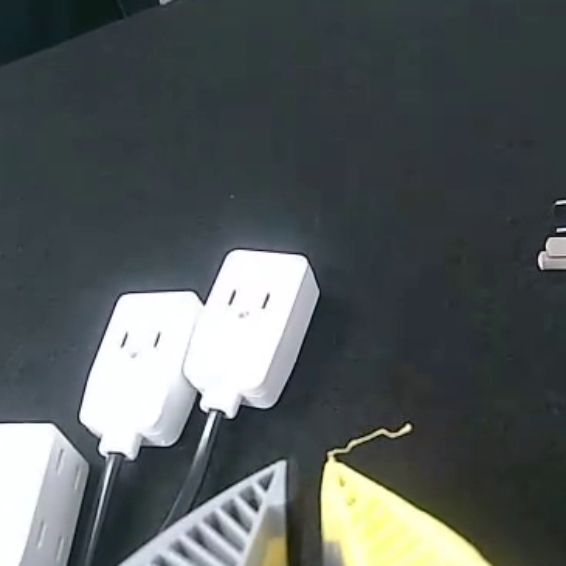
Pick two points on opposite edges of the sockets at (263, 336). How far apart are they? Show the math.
Physical span: about 3.5 cm
Opposite edges: (203, 315), (300, 349)
Span in pixels = sqrt((300 - 203)^2 + (349 - 315)^2) = 103 px
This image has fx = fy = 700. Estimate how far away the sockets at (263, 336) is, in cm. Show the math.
Distance = focal length * physical span / span in pixels = 700 * 3.5 / 103 = 23.8 cm
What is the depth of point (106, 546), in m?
0.22
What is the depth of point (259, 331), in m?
0.23
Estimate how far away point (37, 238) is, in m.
0.31
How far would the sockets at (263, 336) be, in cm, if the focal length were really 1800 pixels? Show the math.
Distance = focal length * physical span / span in pixels = 1800 * 3.5 / 103 = 61.2 cm
